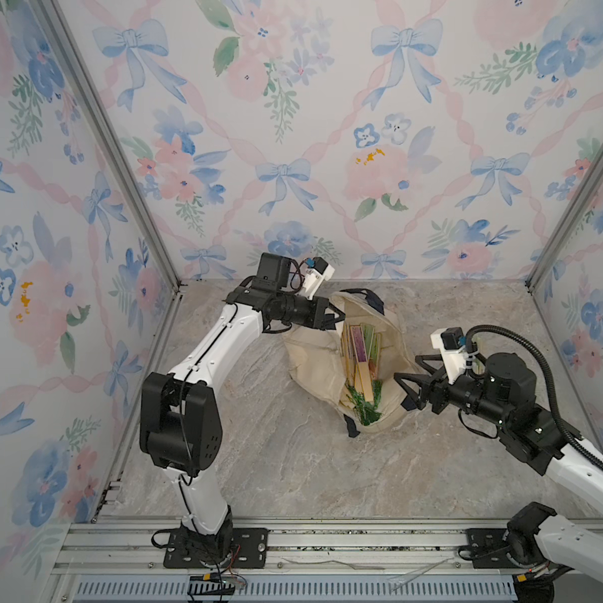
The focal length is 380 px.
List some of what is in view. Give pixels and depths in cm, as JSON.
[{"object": "green fan in bag", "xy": [368, 411], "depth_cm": 92.2}]
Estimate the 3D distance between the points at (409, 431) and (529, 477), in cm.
28.0
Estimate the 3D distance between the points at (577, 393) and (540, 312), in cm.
29.5
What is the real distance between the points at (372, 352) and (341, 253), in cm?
35.6
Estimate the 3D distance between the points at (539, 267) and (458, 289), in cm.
26.6
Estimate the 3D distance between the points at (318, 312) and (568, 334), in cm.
79.6
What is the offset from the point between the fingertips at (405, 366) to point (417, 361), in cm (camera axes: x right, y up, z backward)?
2.9, 0.8, -2.3
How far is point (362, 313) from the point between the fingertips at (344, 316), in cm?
4.1
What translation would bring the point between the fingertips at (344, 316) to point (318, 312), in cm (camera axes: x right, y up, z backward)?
-5.4, 0.8, 8.7
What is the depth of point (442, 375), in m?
0.65
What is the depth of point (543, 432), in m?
0.55
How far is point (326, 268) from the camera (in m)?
0.79
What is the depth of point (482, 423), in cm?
93.2
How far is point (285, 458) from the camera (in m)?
0.88
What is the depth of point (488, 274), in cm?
125.7
